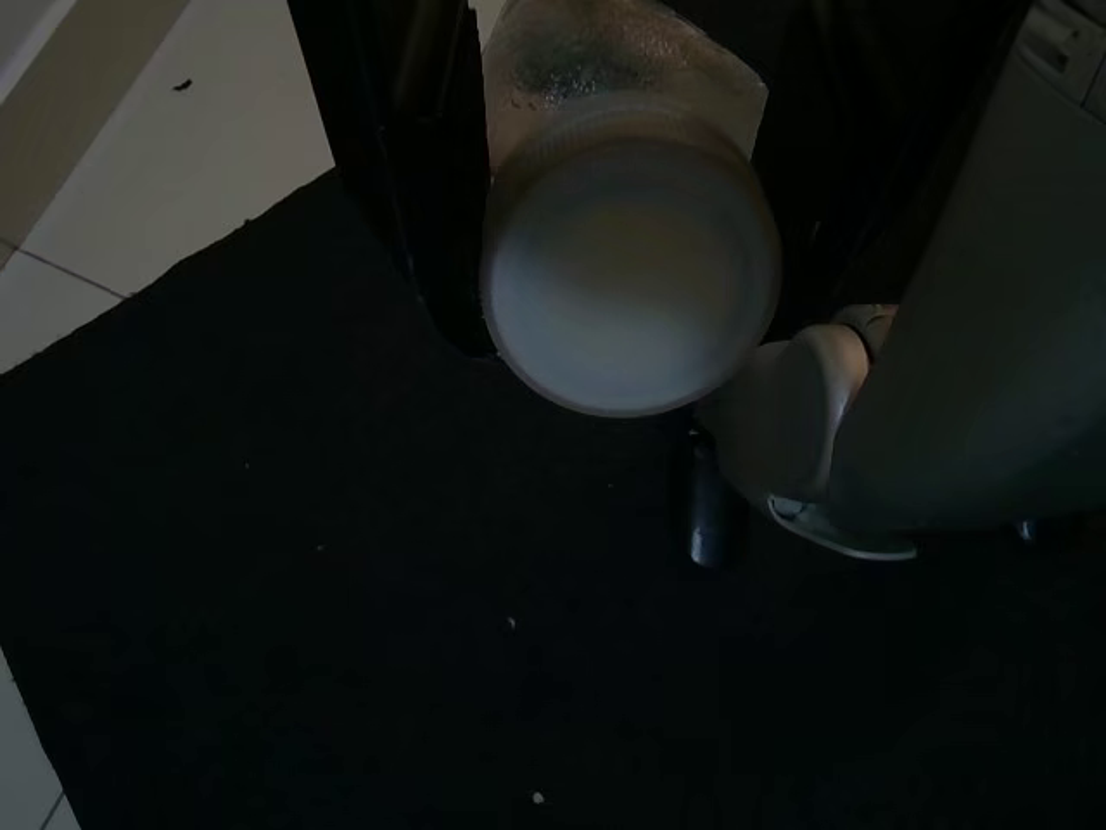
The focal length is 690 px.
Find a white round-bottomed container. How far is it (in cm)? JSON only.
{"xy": [631, 279], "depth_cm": 7.8}
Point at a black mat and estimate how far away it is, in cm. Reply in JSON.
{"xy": [348, 573], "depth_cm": 55.8}
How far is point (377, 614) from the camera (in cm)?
54.8
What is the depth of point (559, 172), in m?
0.072
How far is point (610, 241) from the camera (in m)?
0.076
